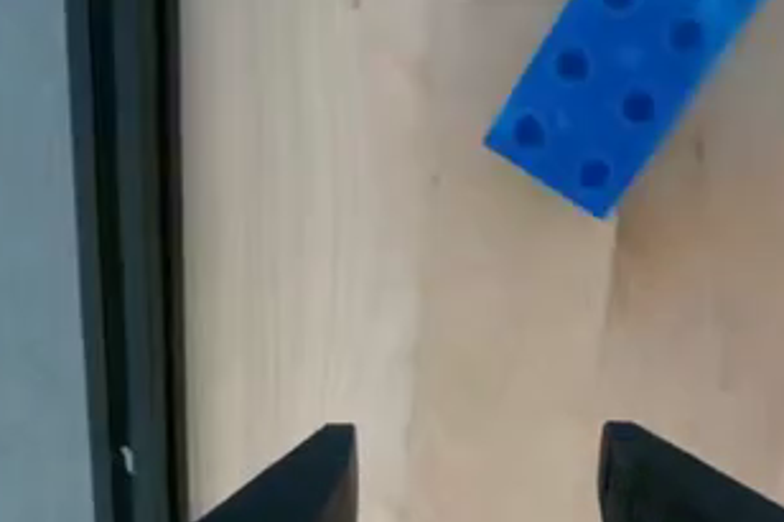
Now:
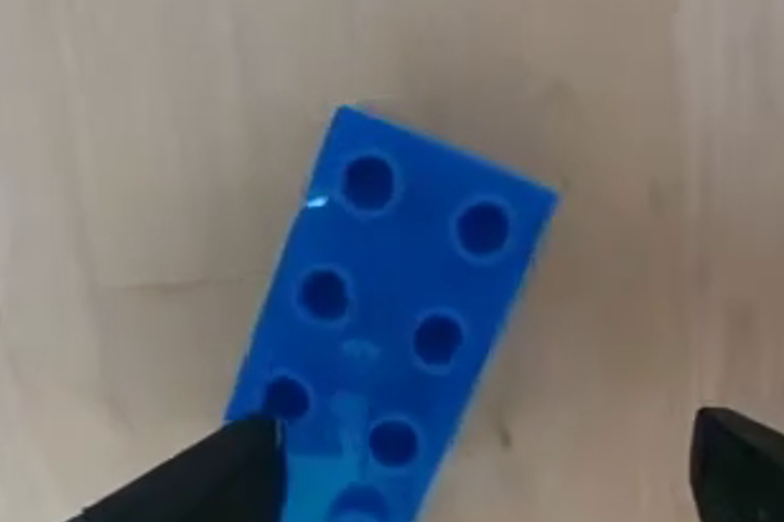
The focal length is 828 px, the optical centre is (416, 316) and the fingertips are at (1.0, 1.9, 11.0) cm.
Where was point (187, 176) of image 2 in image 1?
out of view
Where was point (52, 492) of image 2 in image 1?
[366, 155]
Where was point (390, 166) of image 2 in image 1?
out of view
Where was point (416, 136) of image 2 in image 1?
out of view
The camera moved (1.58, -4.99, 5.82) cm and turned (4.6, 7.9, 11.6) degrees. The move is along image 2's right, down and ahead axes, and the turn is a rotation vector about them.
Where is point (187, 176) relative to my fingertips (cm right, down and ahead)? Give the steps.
Same point in image 1: out of view, so can't triangulate
Estimated depth: about 12.4 cm
Right of the camera = (x - centre x) * depth / focal length = (187 - 416) * 12.4 / 828 = -3.4 cm
Down from the camera = (y - centre y) * depth / focal length = (176 - 316) * 12.4 / 828 = -2.1 cm
From the fingertips = (right, down, depth) - fingertips = (-3.4, -2.1, 12.4) - (1.0, 1.9, 11.0) = (-4.4, -4.0, 1.4) cm
Would closing now pinch that exact spot? no
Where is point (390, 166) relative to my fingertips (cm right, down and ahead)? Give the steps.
Same point in image 1: out of view, so can't triangulate
Estimated depth: about 10.2 cm
Right of the camera = (x - centre x) * depth / focal length = (390 - 416) * 10.2 / 828 = -0.3 cm
Down from the camera = (y - centre y) * depth / focal length = (166 - 316) * 10.2 / 828 = -1.8 cm
From the fingertips = (right, down, depth) - fingertips = (-0.3, -1.8, 10.2) - (1.0, 1.9, 11.0) = (-1.3, -3.7, -0.8) cm
Would closing now pinch that exact spot? no
